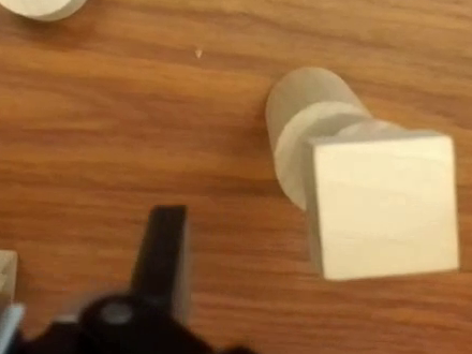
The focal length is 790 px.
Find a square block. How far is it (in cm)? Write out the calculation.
Location: (380, 175)
Edge pixels: (308, 208), (456, 200)
Span in the image = √((456 - 308)² + (208 - 200)²) = 148 px
True span ≈ 3.4 cm
Distance from the camera = focal length × true span / span in the image = 790 × 3.4 / 148 = 18.1 cm
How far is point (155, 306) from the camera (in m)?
0.118
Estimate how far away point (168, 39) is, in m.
0.265
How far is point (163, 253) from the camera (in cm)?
13.4
